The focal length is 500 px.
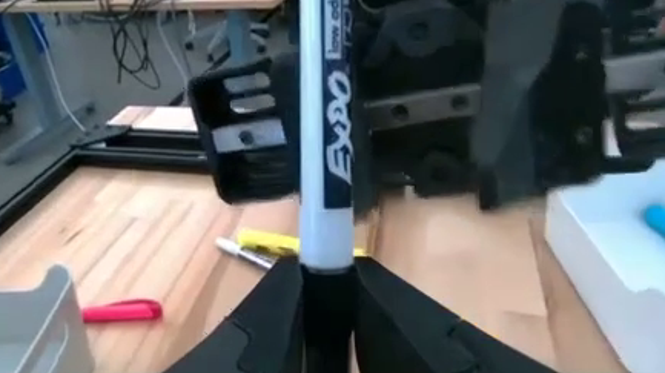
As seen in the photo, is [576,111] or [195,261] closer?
[576,111]

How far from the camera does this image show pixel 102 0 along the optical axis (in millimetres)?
1854

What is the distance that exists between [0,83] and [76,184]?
287.7 cm

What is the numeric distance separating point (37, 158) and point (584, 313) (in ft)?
8.967

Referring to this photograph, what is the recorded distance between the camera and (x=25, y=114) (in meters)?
2.938

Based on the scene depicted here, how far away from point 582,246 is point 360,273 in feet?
1.134

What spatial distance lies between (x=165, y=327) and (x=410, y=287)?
0.347 meters

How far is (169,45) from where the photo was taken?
2.726m

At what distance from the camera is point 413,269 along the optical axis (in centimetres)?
44.0

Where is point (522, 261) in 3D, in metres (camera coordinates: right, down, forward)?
(0.163, 0.065, 0.444)

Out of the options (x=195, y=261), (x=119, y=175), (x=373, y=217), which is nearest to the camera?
(x=195, y=261)

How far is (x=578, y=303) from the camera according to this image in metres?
0.402

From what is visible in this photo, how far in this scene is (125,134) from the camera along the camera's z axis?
646mm

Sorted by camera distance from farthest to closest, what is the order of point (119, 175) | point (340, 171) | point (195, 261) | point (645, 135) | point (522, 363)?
point (119, 175) > point (195, 261) > point (645, 135) > point (340, 171) > point (522, 363)

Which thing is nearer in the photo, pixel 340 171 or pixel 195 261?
pixel 340 171

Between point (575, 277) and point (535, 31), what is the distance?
0.323 meters

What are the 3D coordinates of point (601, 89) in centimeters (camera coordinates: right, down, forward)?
(7.6, -2.7, 14.9)

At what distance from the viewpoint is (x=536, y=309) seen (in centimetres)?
39.8

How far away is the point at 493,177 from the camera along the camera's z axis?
106 millimetres

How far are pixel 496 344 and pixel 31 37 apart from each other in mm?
3040

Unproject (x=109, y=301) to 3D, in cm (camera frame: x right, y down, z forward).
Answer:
(-19.3, 10.0, 41.2)

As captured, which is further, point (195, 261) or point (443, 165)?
point (195, 261)

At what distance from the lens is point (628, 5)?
0.518ft
